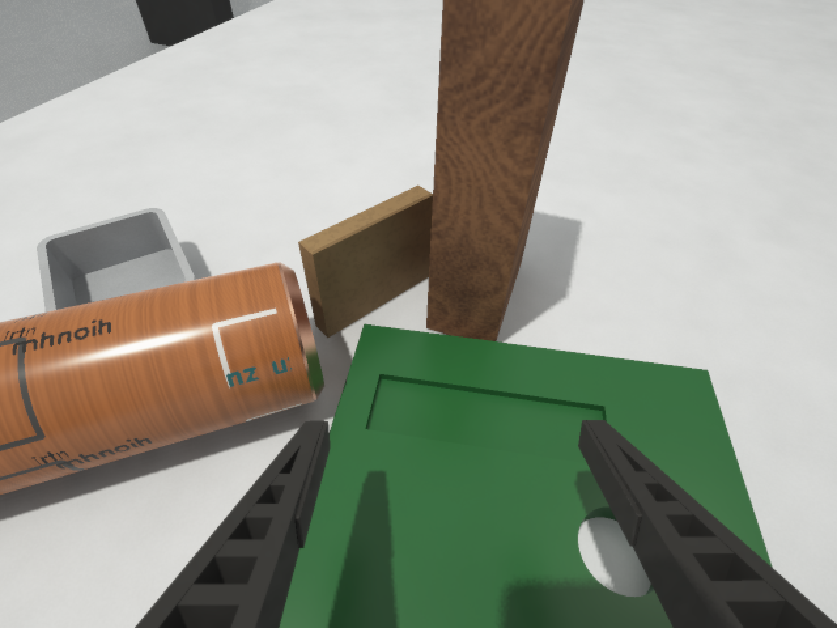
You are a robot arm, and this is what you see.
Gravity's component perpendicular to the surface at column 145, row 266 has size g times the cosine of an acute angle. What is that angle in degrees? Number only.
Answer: 0
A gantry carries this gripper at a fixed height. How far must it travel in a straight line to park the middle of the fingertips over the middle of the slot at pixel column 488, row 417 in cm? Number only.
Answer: 3.6
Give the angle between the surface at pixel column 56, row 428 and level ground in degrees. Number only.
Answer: 64
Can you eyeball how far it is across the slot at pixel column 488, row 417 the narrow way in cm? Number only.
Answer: 2.4
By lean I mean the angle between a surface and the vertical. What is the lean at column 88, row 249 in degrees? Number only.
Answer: 0
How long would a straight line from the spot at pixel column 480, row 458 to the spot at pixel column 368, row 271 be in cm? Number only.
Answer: 8.9
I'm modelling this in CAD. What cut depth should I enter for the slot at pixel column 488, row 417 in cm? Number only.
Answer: 0.3
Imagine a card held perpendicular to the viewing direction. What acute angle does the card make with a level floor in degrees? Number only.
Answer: 43
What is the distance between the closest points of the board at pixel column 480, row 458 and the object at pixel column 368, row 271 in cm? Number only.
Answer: 1.0
